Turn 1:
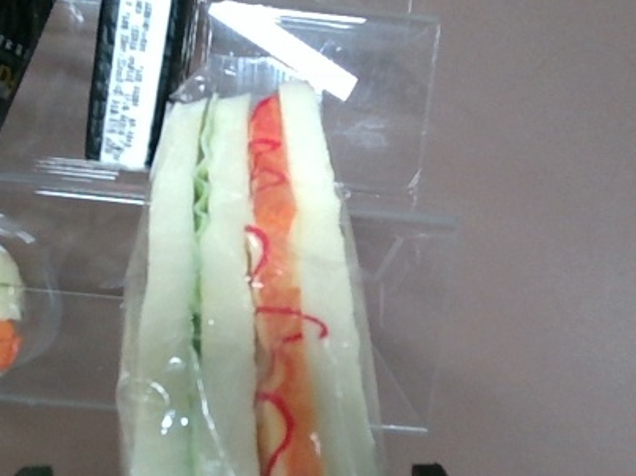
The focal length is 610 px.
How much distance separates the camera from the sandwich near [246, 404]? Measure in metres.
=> about 0.126 m
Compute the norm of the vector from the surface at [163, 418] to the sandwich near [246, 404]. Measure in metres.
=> about 0.018 m
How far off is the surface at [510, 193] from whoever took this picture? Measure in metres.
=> about 0.366 m
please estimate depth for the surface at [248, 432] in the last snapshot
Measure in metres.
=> about 0.122 m
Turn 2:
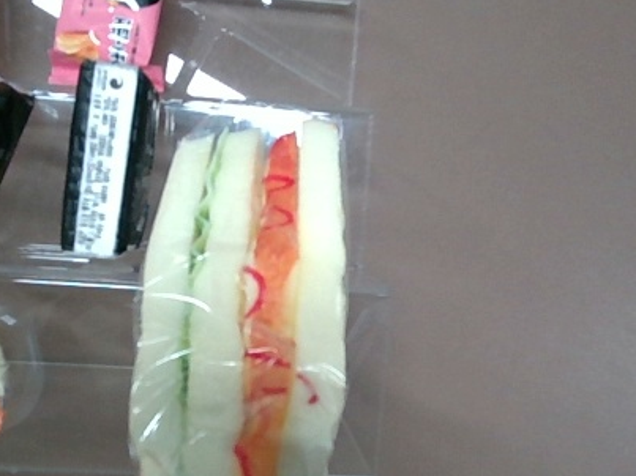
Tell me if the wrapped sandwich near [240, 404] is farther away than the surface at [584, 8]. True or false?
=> false
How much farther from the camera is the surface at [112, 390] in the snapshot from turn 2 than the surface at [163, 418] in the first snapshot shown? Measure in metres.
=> 0.241 m
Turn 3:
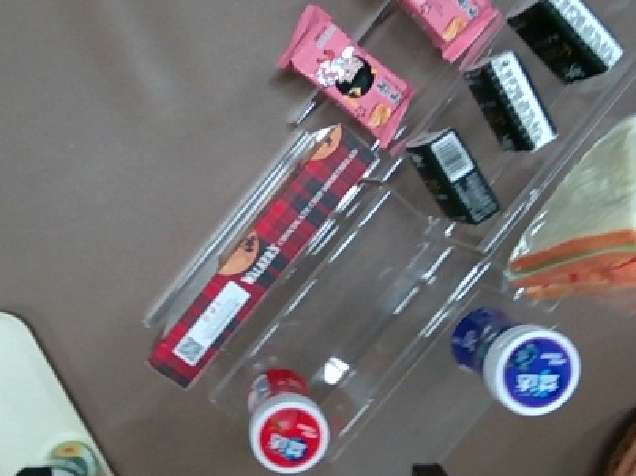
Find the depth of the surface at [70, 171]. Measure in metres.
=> about 0.549 m
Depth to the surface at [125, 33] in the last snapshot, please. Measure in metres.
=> about 0.546 m
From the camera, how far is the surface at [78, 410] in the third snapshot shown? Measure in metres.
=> about 0.566 m
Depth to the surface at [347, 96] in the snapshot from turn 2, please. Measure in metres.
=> about 0.384 m
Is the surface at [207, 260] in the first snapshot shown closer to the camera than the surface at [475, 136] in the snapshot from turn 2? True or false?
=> true
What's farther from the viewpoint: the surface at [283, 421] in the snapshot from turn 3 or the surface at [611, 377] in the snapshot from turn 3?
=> the surface at [611, 377] in the snapshot from turn 3
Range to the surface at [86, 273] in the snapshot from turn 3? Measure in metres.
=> about 0.557 m
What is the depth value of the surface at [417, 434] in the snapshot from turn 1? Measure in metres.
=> about 0.377 m
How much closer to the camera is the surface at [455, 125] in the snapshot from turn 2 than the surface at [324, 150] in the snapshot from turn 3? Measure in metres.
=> 0.072 m
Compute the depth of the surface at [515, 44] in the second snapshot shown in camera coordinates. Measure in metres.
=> about 0.399 m
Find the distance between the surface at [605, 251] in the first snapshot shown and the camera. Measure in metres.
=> about 0.377 m
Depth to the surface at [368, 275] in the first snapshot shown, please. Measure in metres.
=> about 0.361 m
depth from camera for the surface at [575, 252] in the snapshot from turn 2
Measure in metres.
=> about 0.409 m
